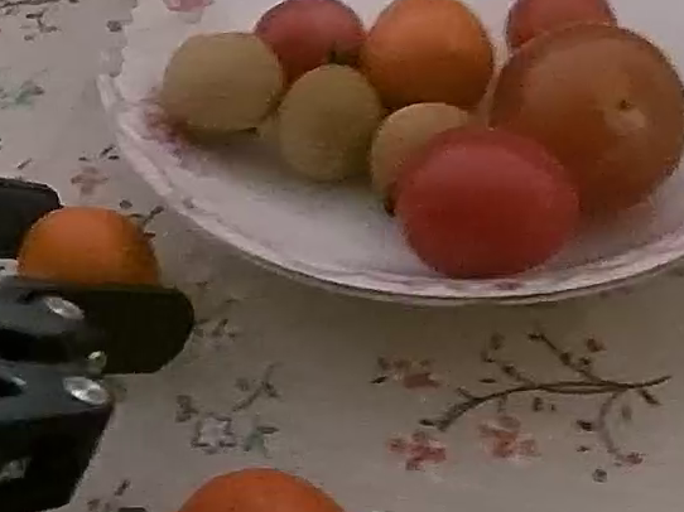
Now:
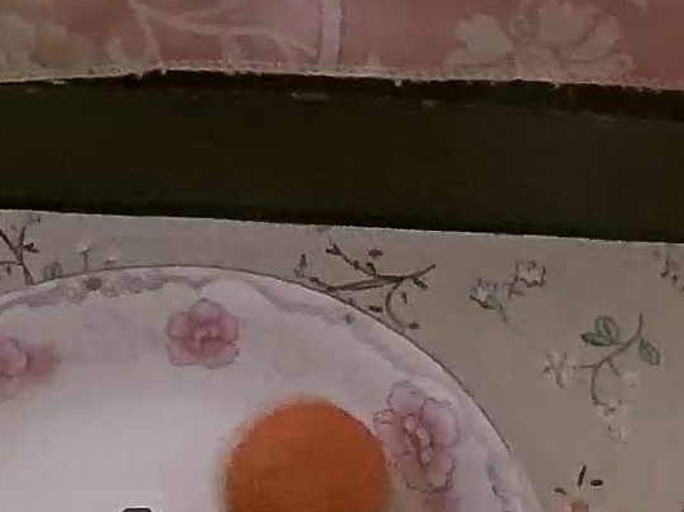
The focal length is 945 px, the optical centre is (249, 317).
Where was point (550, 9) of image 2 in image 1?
out of view
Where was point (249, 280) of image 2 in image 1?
out of view
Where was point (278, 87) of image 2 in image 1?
out of view
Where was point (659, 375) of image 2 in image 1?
out of view
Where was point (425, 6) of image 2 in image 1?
out of view
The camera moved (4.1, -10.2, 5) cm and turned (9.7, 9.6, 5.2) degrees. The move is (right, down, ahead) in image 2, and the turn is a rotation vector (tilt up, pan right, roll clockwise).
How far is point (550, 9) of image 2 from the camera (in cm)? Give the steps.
In image 1: out of view, so can't triangulate
Depth ~ 22.2 cm
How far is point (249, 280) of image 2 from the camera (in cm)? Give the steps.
In image 1: out of view, so can't triangulate
Depth ~ 23.3 cm
